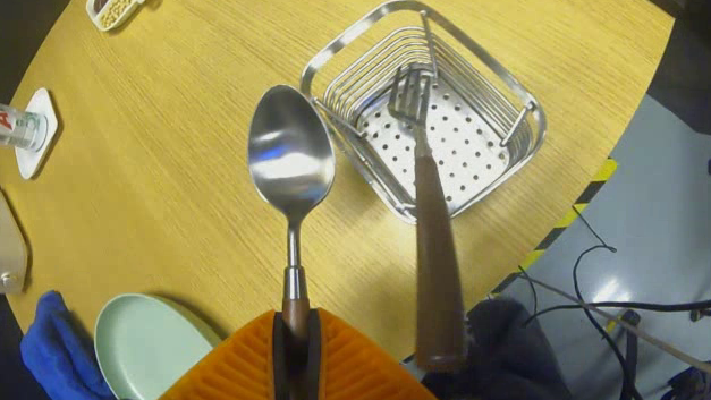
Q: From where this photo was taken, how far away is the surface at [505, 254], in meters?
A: around 0.213 m
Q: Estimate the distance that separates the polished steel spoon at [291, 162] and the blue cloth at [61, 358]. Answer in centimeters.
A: around 38.5 cm
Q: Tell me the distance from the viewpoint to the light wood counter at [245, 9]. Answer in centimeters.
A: around 30.5 cm
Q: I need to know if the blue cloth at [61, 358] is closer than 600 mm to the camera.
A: yes
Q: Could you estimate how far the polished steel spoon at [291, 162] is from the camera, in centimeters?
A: around 15.0 cm
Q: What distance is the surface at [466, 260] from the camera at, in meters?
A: around 0.220 m
